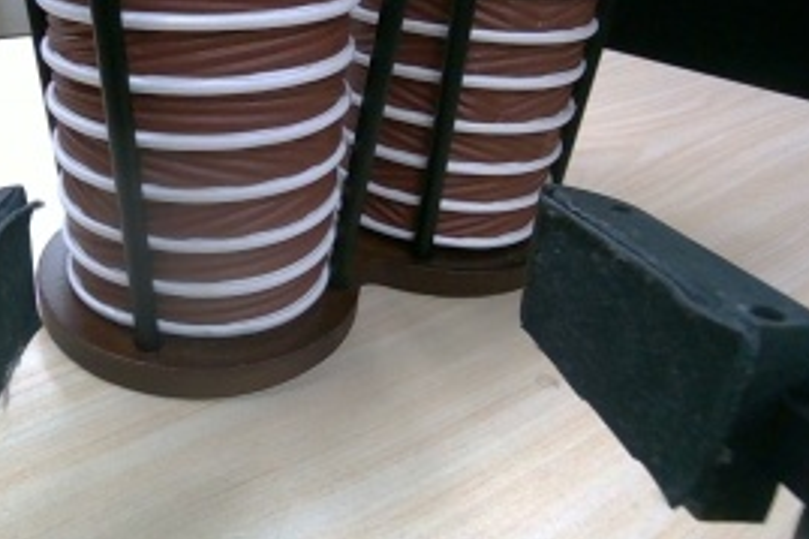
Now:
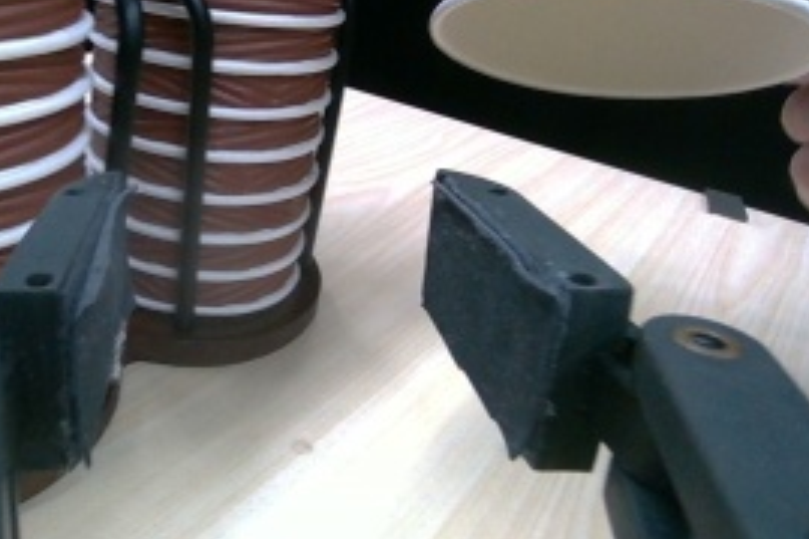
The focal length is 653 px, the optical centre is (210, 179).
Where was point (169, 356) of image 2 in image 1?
[405, 282]
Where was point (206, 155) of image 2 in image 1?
[461, 79]
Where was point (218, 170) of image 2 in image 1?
[473, 95]
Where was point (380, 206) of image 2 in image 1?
[631, 163]
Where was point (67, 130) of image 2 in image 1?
[339, 38]
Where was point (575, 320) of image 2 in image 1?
on the gripper
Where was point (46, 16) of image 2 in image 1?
out of view
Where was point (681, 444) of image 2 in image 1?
on the gripper
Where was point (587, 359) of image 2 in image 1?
on the gripper
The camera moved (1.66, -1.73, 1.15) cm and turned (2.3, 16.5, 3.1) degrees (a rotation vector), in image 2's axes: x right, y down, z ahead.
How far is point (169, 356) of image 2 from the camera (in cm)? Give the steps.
In image 1: (405, 282)
Lens distortion: small
Without the rotation = (405, 282) rotated by (-2.3, -16.5, -3.1) degrees = (218, 299)
Shift in y = 299 - 356 = -57 px
Pixels from centre = 299 - 179 = 120 px
Depth = (focal length * move down - pixels from centre * move ahead) / shift = (653 * (-1.73) - 120 * 1.15) / (-57) = (-1129.69 - 138) / (-57) = -1267.69 / (-57) = 22.2 cm
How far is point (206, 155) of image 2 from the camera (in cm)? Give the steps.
In image 1: (461, 79)
Lens distortion: small
Without the rotation = (461, 79) rotated by (-2.3, -16.5, -3.1) degrees = (256, 104)
Shift in y = 104 - 155 = -51 px
Pixels from centre = 104 - 179 = -75 px
Depth = (focal length * move down - pixels from centre * move ahead) / shift = (653 * (-1.73) - (-75) * 1.15) / (-51) = (-1129.69 - (-86.25)) / (-51) = -1043.44 / (-51) = 20.5 cm
